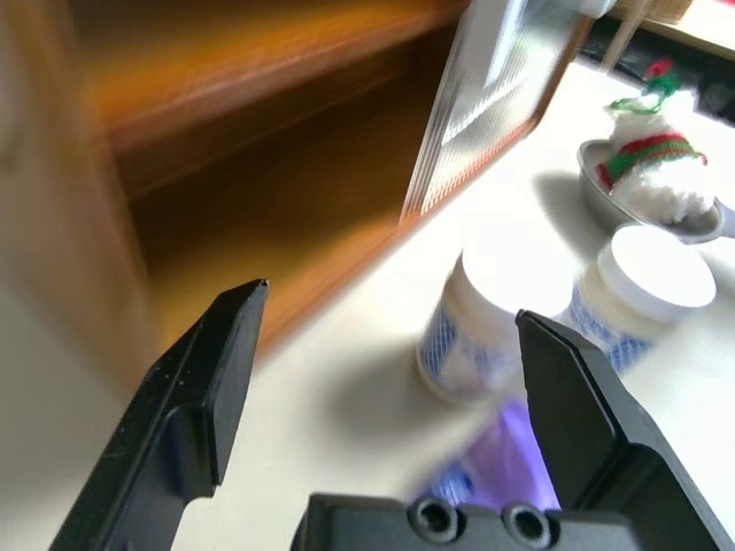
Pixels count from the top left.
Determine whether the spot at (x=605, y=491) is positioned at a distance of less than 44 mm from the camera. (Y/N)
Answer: N.
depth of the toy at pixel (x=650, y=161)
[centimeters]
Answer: About 38.1 cm.
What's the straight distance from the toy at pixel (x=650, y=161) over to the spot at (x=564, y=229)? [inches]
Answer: About 3.9 in.
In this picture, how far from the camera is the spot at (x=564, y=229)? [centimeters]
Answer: About 37.4 cm.
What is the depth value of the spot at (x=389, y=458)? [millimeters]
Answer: About 221 mm.
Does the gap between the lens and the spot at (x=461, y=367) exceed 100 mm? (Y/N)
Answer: Y.
